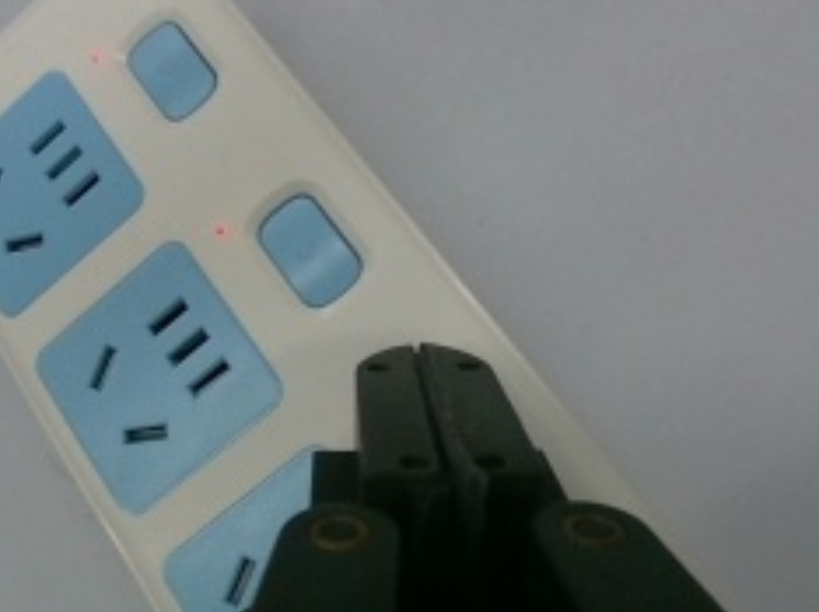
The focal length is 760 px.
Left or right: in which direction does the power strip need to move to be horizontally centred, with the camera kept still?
right
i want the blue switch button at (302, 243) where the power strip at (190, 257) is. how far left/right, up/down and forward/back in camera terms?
left: 1.9 cm, down: 0.2 cm, forward: 0.4 cm
